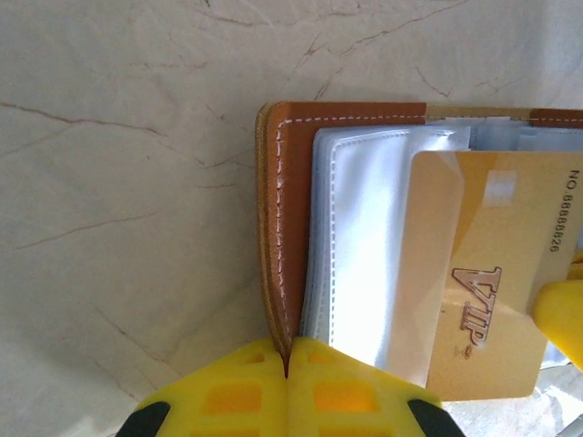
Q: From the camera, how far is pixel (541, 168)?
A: 0.105 metres
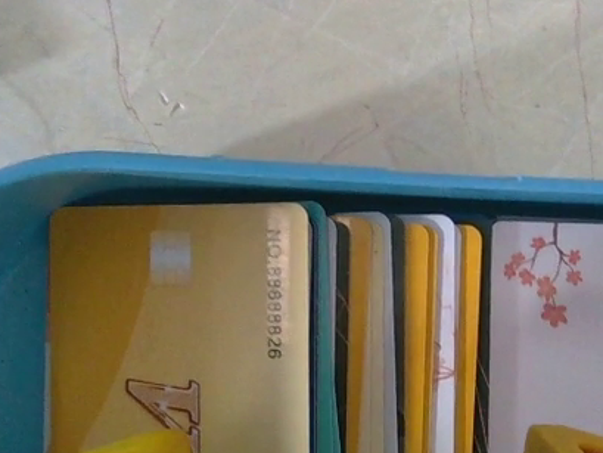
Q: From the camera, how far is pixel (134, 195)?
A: 0.119 metres
